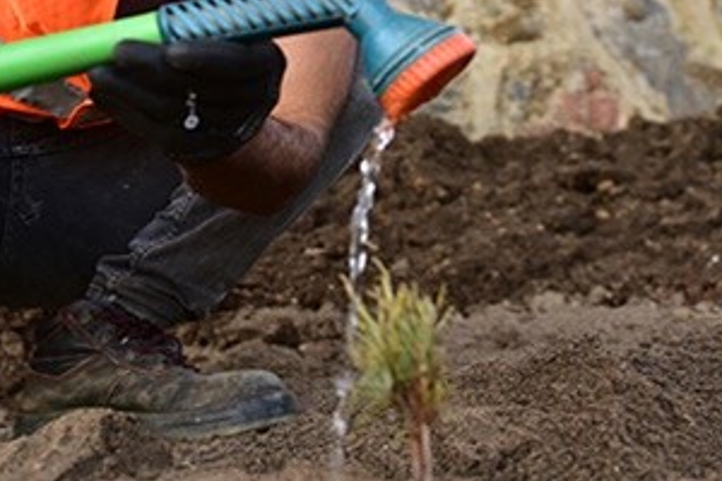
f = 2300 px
The real-world width of the work boot near (138,378) is close to 9 cm.
The distance between the lens and the work boot near (138,378) is 215 cm.
